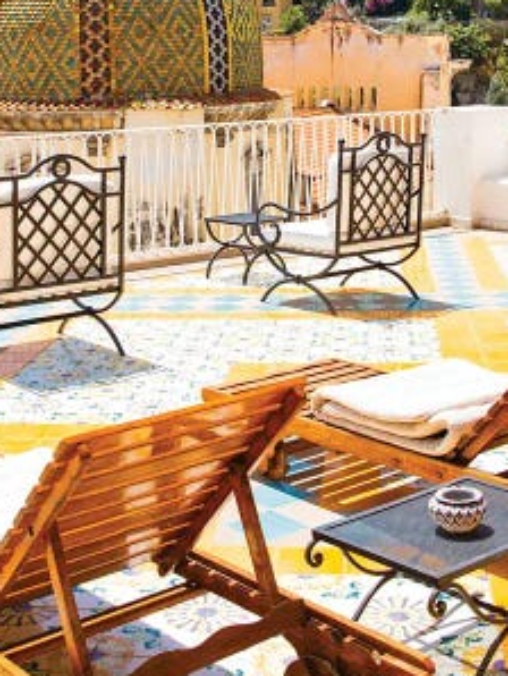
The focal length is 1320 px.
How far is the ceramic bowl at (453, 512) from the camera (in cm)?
289.1
